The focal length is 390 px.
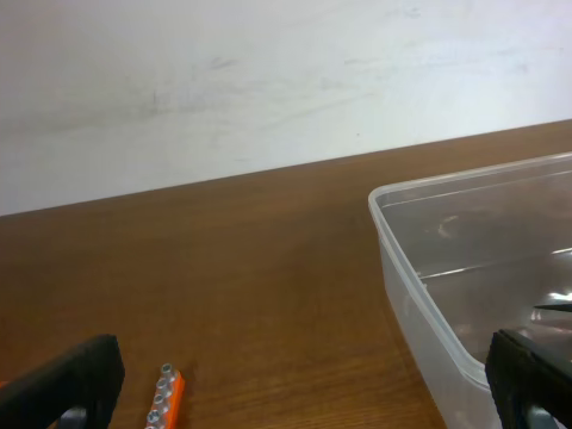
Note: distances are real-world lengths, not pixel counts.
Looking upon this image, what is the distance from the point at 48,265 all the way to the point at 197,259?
0.644ft

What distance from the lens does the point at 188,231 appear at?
1.659ft

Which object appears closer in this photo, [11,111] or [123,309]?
[123,309]

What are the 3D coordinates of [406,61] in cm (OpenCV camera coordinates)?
(18.2, -23.0, 57.0)

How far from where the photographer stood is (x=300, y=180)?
583mm

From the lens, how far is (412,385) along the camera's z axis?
26.5 centimetres

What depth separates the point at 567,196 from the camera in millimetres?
320

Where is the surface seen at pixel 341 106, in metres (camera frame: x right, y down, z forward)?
(0.086, -0.167, 0.596)

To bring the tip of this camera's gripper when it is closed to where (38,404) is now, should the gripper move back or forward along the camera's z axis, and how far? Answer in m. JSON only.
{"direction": "back", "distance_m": 0.026}

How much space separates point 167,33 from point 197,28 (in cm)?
4.2

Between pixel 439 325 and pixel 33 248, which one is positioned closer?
pixel 439 325

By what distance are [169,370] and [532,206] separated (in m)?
0.327

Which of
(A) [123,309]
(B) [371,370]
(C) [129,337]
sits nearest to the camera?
(B) [371,370]

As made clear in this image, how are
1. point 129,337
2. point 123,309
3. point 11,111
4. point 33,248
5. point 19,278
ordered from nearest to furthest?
point 129,337 < point 123,309 < point 19,278 < point 33,248 < point 11,111

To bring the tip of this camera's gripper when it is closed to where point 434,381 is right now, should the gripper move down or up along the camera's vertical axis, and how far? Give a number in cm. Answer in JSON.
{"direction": "down", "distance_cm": 7.4}

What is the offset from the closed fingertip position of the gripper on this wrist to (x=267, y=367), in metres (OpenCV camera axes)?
(-0.019, 0.085, 0.206)

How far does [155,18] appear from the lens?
531 mm

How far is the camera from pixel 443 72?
1.900ft

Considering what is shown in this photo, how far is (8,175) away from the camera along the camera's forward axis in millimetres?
614

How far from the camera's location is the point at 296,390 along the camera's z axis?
0.916 ft

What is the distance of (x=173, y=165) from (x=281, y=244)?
0.900ft

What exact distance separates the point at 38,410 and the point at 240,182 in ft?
1.798

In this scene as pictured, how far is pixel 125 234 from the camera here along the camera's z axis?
52.7cm

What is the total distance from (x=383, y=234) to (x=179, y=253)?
285 mm

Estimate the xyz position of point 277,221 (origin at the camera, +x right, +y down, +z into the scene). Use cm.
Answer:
(-1.0, 0.8, 49.0)

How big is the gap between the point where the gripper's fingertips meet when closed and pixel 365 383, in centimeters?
20.6

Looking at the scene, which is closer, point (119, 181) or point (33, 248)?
point (33, 248)
